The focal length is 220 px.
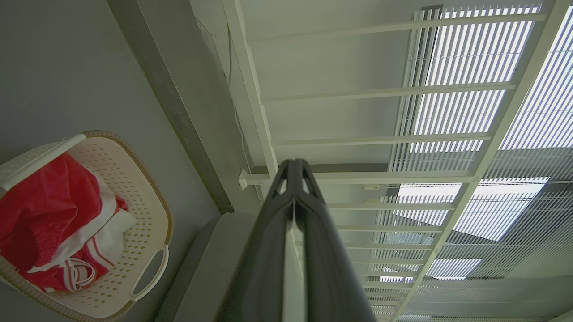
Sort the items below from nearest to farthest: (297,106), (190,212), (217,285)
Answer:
(217,285)
(190,212)
(297,106)

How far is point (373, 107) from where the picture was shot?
3.249 feet

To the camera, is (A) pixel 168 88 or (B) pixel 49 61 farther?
(A) pixel 168 88

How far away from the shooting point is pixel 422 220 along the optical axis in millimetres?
1159

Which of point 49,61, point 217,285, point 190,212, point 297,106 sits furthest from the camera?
point 297,106

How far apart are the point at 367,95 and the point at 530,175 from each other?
1.077 metres

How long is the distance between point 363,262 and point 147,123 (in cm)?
142.3

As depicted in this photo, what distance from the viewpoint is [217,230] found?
0.696 meters

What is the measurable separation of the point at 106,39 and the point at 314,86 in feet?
2.342

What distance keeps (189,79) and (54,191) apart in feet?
1.477

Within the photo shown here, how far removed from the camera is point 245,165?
106.8 cm

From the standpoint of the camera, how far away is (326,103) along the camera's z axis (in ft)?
3.286

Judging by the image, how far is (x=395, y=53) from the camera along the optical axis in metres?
0.832

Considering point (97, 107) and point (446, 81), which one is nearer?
point (97, 107)

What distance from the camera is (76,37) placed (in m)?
0.407

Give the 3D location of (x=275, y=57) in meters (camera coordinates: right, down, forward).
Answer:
(-0.044, -0.395, 0.892)

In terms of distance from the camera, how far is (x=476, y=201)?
114.4 centimetres

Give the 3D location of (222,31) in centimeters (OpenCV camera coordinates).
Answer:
(-23.5, -45.9, 80.9)

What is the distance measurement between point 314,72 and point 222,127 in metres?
0.440

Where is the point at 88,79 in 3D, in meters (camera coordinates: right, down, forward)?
(-0.403, -0.153, 0.431)

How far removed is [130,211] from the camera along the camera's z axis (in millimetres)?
467

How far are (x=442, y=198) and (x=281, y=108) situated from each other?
2.996 feet

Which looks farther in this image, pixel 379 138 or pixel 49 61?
pixel 379 138
